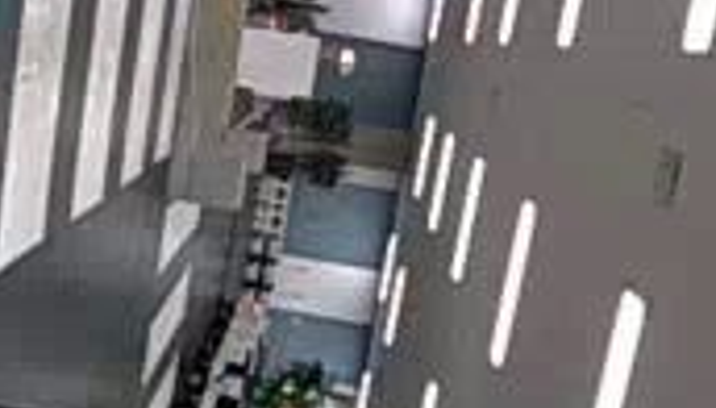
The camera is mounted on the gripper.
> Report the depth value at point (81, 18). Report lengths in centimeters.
369
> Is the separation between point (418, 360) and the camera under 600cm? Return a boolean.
False
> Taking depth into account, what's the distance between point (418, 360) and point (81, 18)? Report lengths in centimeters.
711
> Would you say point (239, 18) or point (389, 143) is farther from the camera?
point (389, 143)
